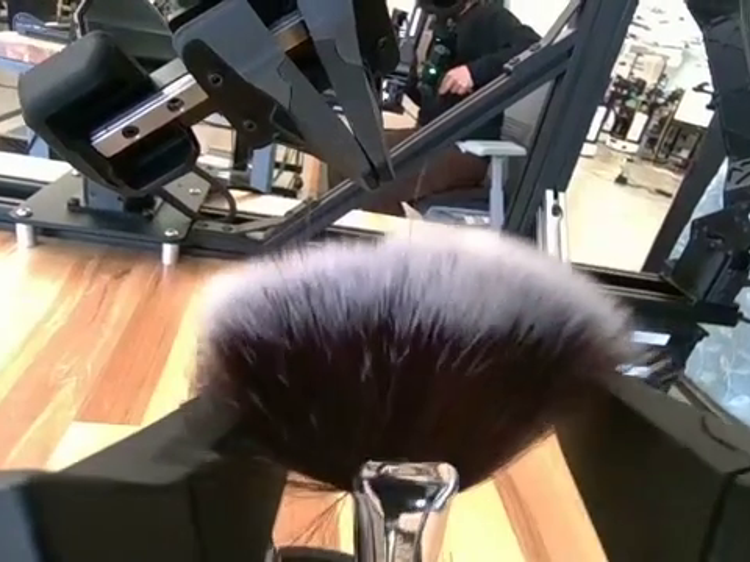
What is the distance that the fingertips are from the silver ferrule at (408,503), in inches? 1.4
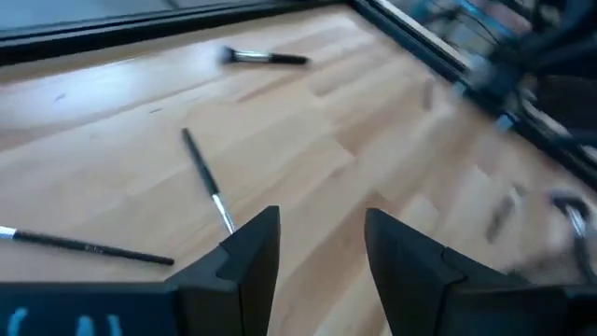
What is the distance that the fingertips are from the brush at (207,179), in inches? 7.6
